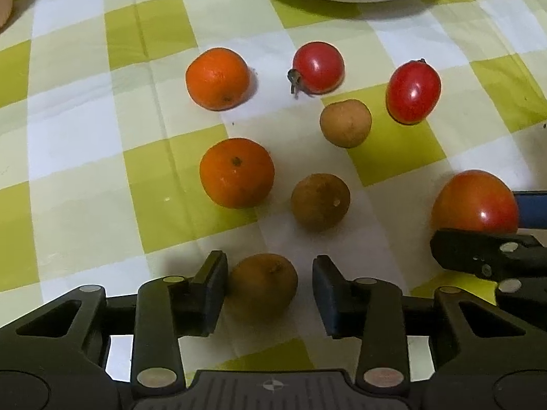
Query: I need to know which is nearer the camera, the brown longan at 260,285 or the oblong cherry tomato at 412,92. Use a full sentence.
Result: Comparing the brown longan at 260,285 and the oblong cherry tomato at 412,92, the smaller distance from the camera belongs to the brown longan.
Query: How much is the width of the pale longan at 345,122, in metres? Use a full sentence.
Result: The real width of the pale longan at 345,122 is roughly 0.027 meters.
Query: Give an estimate of the distance between the oblong cherry tomato at 412,92 and the brown longan at 260,285. (in metres) Use a full sentence.
Result: The distance separating the oblong cherry tomato at 412,92 and the brown longan at 260,285 is roughly 0.127 meters.
Query: Compare the depth of the darker longan at 319,200 and the round cherry tomato at 317,67. Which is farther? Use a full sentence.
Result: Between the darker longan at 319,200 and the round cherry tomato at 317,67, the object deeper in the scene is the round cherry tomato.
Query: Give your best guess for how wide the darker longan at 319,200 is. (in metres) Use a full sentence.
Result: The darker longan at 319,200 has a width of 0.027 meters.
